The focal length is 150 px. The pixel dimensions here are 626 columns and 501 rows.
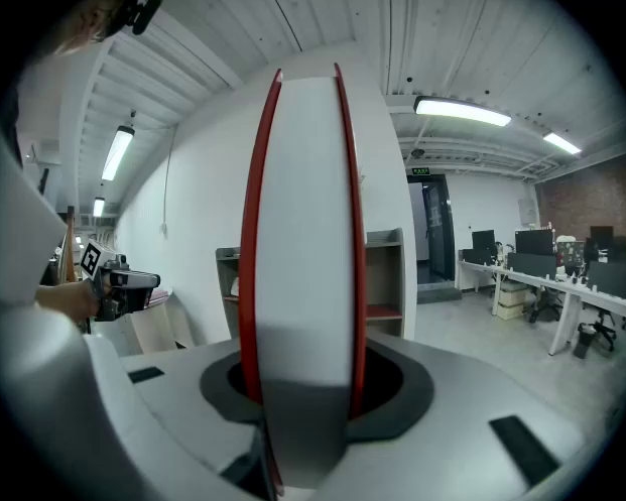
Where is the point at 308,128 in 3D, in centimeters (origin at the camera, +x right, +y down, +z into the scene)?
(-0.2, -6.5, 6.9)

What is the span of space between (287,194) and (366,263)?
2.115ft

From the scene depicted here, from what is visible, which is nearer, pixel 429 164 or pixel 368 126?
pixel 368 126

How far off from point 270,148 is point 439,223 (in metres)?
4.10

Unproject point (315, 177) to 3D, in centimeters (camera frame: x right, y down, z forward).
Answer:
(0.1, -3.3, 6.5)

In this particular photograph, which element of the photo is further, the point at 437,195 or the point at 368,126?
the point at 437,195

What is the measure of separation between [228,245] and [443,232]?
3.96m

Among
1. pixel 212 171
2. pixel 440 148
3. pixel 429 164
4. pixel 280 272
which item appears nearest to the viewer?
pixel 280 272

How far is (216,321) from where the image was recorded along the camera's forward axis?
961mm

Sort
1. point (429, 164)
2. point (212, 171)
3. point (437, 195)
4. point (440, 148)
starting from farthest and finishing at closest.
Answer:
point (437, 195)
point (429, 164)
point (440, 148)
point (212, 171)

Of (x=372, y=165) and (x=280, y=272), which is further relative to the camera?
(x=372, y=165)

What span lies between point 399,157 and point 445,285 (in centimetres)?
347.5

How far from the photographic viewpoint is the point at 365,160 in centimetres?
63.6

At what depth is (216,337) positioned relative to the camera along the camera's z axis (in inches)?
38.60

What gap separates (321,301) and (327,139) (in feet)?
0.26

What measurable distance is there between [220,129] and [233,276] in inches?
44.72

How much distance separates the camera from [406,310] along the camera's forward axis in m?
0.60

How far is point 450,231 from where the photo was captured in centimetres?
260.2

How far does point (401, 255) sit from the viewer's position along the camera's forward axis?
1.619 ft

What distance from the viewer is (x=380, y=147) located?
24.09 inches

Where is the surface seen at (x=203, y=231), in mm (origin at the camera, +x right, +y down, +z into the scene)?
(-781, -138, 949)

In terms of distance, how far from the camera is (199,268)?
979 millimetres

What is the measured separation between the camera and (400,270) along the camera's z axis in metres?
0.52
